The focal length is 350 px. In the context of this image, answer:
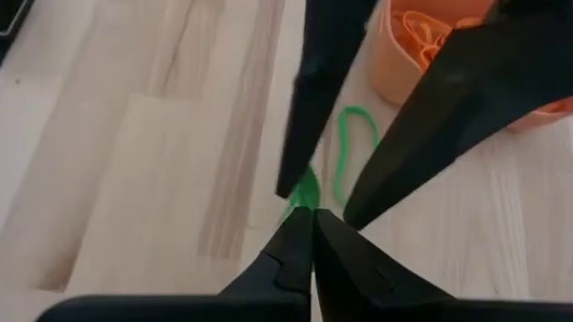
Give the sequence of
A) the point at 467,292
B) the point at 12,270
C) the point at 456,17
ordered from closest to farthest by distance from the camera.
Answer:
the point at 12,270
the point at 467,292
the point at 456,17

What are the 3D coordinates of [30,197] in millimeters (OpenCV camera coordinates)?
(-153, 22, 208)

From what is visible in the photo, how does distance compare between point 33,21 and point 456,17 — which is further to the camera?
point 456,17

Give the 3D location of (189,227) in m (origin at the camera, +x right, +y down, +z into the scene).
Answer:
(-0.059, 0.040, 0.213)

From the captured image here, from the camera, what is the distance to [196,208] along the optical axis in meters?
0.22

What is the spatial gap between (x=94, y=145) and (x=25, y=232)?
63mm

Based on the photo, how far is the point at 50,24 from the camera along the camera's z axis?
251mm

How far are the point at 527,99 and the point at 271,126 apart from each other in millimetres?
173

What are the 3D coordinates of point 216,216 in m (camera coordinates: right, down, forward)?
(-0.043, 0.034, 0.218)

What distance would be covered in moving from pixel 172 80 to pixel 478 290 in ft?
0.80

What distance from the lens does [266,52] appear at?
0.26 meters

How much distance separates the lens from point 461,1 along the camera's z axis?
267 mm

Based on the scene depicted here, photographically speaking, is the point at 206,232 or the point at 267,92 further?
the point at 267,92

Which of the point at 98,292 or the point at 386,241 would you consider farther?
the point at 386,241

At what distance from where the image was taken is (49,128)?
0.23 metres

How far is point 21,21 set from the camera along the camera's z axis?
0.25 m

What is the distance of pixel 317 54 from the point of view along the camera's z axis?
8.8 cm

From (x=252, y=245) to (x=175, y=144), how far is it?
0.08m

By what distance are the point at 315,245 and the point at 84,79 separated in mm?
223

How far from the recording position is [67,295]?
0.632ft

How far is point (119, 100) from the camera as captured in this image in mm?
237

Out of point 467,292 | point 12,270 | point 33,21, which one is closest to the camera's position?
point 12,270

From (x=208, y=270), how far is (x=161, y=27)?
0.18 meters
